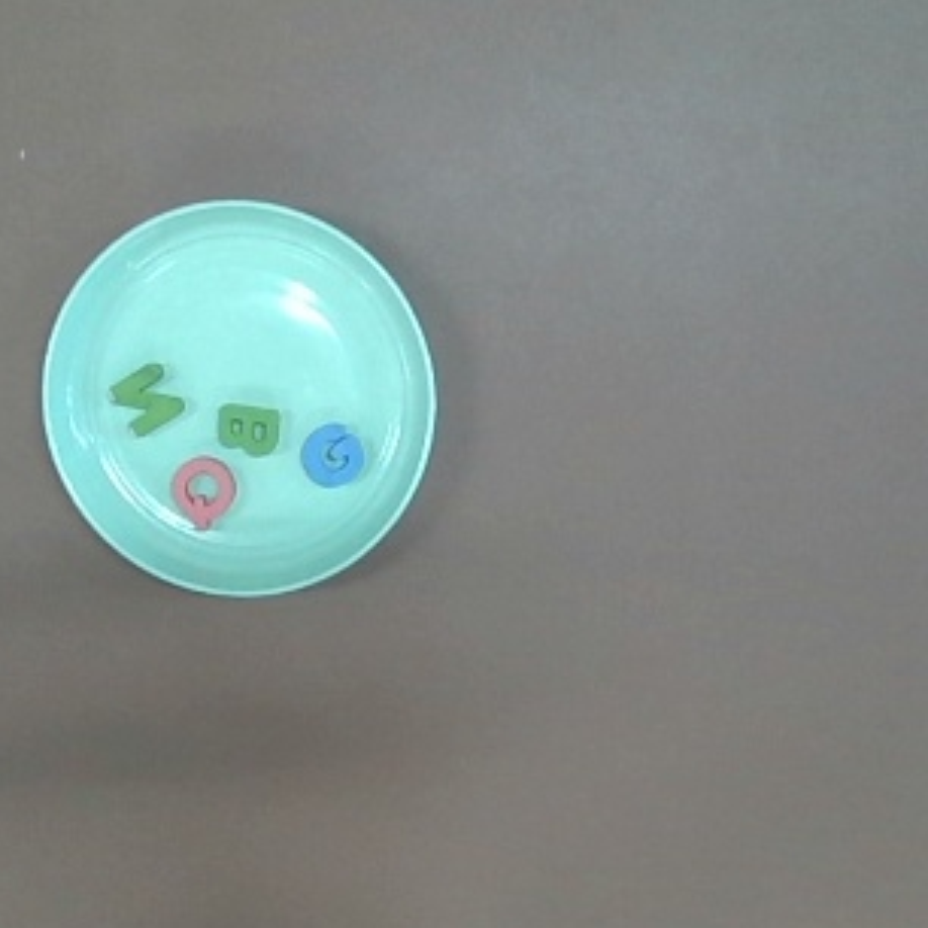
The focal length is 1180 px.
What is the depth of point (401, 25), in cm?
57.6
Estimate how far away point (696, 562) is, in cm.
63.0
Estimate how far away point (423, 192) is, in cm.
59.3
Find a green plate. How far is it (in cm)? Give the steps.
Location: (235, 368)
Endpoints: (98, 259), (377, 538)
Size in pixels = sqrt((377 - 98)**2 + (538 - 259)**2) = 395 px
Real size ~ 19.7 cm
Distance = focal length * real size / size in pixels = 1180 * 19.7 / 395 = 58.9 cm
